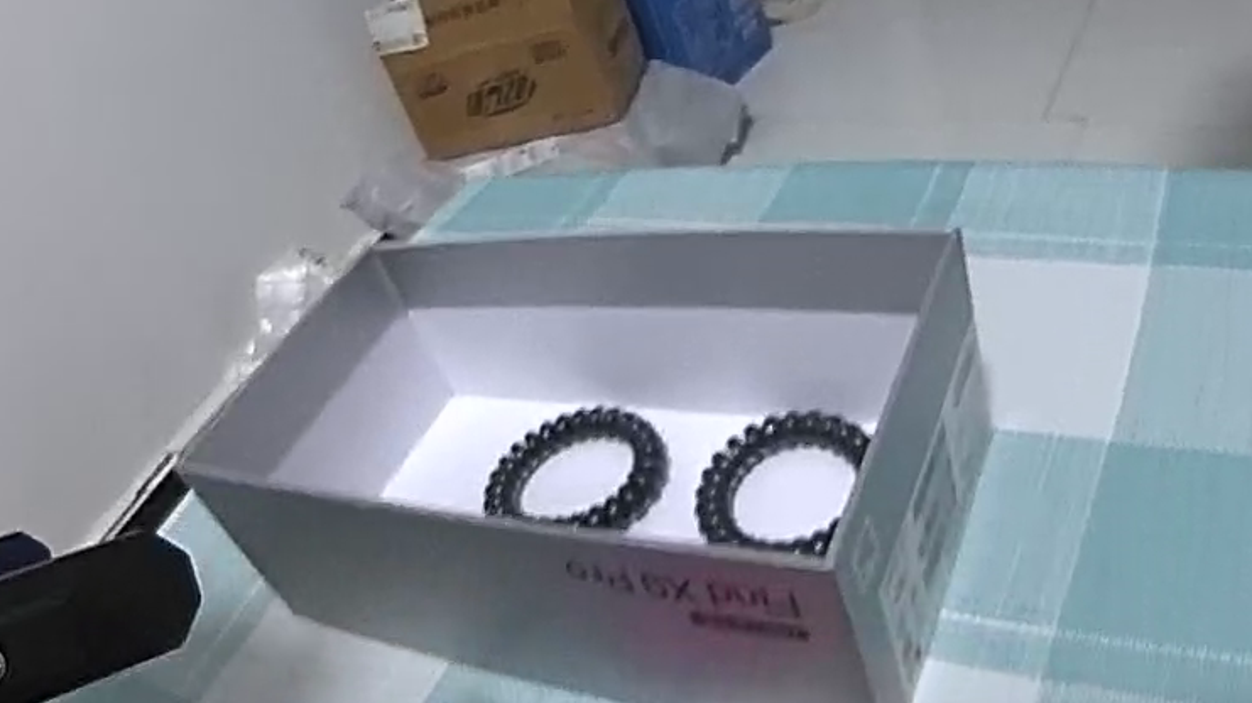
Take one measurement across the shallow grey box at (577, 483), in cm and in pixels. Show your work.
True size ≈ 11.4 cm
Edges: (541, 680), (625, 233)
Apparent size = √((625 - 541)² + (680 - 233)²) = 455 px
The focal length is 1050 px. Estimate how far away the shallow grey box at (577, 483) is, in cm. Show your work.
Distance = focal length × true size / apparent size = 1050 × 11.4 / 455 = 26.3 cm
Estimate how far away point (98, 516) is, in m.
0.966
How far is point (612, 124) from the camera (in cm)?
115.7
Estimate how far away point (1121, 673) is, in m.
0.200
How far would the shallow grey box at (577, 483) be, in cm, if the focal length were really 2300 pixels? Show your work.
Distance = focal length × true size / apparent size = 2300 × 11.4 / 455 = 57.6 cm
